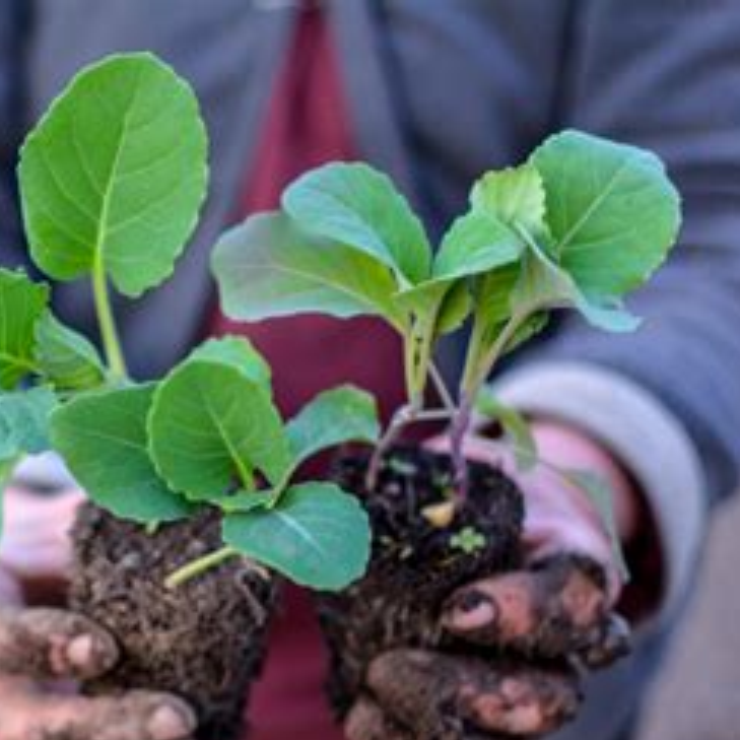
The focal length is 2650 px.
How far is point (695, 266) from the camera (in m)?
0.890
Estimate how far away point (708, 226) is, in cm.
89.6
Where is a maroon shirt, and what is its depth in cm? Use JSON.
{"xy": [306, 370], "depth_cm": 91.3}
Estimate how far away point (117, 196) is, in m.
0.729
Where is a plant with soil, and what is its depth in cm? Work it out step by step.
Pixel: (83, 403)
Opposite edges: (22, 147), (242, 732)
Span in the image = √((242 - 22)² + (732 - 147)²) = 625 px
Actual span ≈ 16.8 cm
Depth = focal length · actual span / span in the image = 2650 · 16.8 / 625 = 71.2 cm
